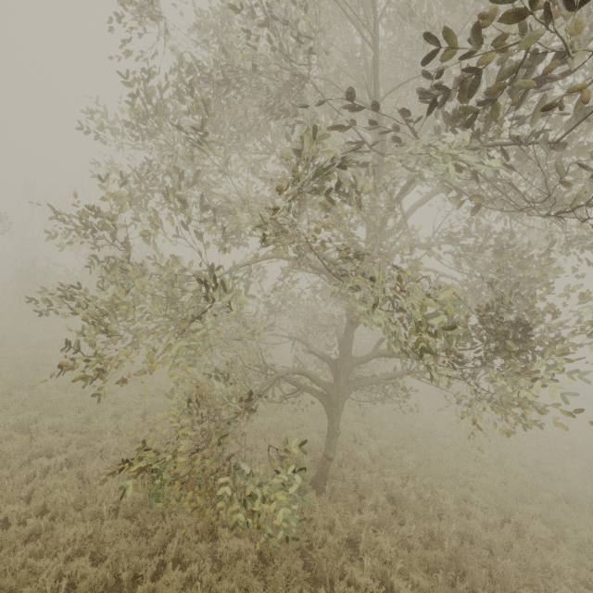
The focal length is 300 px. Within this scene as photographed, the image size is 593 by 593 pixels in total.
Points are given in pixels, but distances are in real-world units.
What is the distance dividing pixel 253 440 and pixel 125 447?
4251mm

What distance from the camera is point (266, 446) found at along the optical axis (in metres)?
10.6

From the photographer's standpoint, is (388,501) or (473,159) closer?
(473,159)

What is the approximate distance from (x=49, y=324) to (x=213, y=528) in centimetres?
1949

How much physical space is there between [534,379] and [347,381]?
468 centimetres

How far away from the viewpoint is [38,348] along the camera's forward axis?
1498 centimetres

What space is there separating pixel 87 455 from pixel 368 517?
27.2 feet

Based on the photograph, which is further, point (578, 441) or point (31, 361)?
point (578, 441)

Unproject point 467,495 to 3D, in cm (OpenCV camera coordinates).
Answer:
(586, 681, 1016)

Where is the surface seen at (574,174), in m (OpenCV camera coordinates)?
(5.32, -2.33, 5.67)

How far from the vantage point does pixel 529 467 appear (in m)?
12.5

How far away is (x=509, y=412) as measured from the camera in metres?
5.15

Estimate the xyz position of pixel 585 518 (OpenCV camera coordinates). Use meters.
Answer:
(9.69, 7.45, 9.95)

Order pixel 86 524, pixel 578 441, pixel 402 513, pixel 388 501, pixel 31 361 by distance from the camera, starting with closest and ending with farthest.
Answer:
pixel 86 524
pixel 402 513
pixel 388 501
pixel 31 361
pixel 578 441

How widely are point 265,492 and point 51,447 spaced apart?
780 centimetres

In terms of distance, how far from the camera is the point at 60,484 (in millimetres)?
7297

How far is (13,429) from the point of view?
9094 millimetres

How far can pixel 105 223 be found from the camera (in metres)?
5.40

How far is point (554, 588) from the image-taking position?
7293 mm

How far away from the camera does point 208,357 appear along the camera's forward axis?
1106 cm

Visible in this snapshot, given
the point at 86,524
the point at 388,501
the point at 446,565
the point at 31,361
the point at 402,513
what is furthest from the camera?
the point at 31,361

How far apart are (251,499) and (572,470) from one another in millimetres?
15441

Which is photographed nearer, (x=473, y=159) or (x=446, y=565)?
(x=473, y=159)
